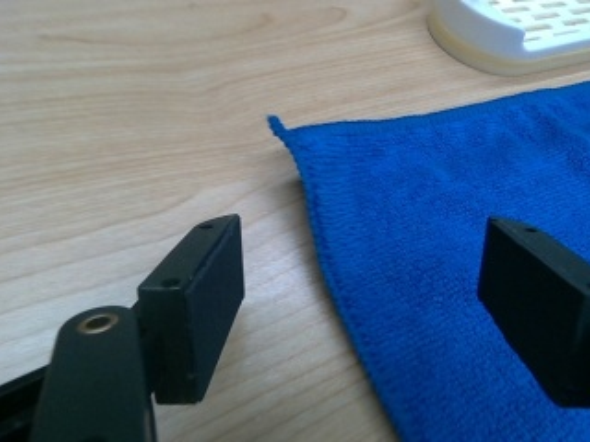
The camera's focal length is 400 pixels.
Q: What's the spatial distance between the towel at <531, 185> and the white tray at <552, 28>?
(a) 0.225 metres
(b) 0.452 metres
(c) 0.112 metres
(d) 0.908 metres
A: c
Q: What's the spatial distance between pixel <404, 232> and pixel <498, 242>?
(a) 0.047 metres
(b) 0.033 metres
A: a
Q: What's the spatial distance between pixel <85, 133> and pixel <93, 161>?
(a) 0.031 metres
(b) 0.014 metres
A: b
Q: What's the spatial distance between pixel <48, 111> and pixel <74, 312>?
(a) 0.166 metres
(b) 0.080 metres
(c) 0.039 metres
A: b
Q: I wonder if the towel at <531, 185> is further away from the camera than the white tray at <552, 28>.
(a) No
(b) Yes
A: a
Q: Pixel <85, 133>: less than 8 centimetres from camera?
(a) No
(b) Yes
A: a
